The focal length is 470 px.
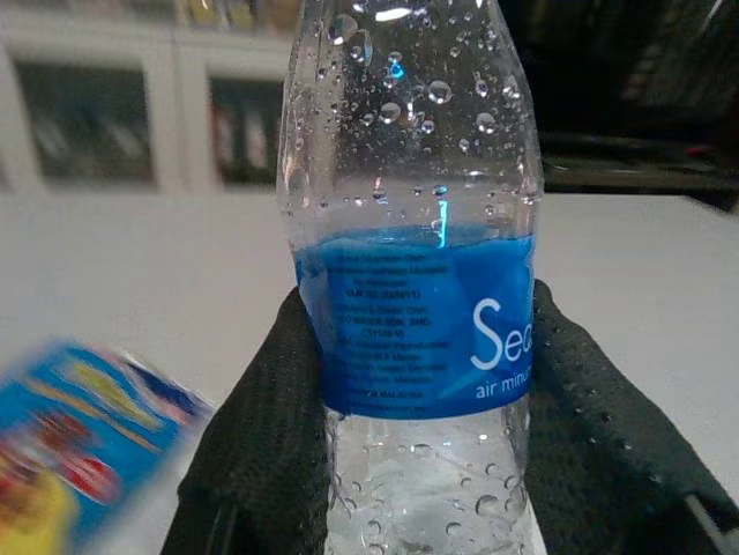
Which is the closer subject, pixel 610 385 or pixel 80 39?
pixel 610 385

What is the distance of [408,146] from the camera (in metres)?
0.076

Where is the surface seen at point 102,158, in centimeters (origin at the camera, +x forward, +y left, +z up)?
(100.3, 57.8, 25.1)

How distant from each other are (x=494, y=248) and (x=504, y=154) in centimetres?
1.8

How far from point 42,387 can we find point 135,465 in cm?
6.7

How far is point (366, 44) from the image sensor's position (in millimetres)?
76

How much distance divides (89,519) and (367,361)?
0.221 metres

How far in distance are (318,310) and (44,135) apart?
1.136 m

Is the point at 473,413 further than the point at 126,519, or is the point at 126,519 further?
the point at 126,519

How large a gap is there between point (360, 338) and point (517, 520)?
0.042 metres

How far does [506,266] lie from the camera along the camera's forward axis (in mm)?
70

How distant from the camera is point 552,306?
83mm

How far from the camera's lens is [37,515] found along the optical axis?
210mm

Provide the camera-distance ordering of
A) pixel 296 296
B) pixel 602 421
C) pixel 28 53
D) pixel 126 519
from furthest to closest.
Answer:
pixel 28 53 → pixel 126 519 → pixel 296 296 → pixel 602 421

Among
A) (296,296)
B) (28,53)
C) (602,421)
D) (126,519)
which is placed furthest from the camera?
(28,53)

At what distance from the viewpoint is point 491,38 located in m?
0.078

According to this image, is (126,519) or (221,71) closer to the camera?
(126,519)

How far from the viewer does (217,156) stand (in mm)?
1071

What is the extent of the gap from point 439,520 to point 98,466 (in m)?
0.225

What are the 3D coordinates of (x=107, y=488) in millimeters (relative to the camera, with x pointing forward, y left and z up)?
(231, 130, -104)

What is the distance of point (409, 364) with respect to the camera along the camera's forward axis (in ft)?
0.224

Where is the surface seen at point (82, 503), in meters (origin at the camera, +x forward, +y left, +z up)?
(0.221, 0.137, -0.107)

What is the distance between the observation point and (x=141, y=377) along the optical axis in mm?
300
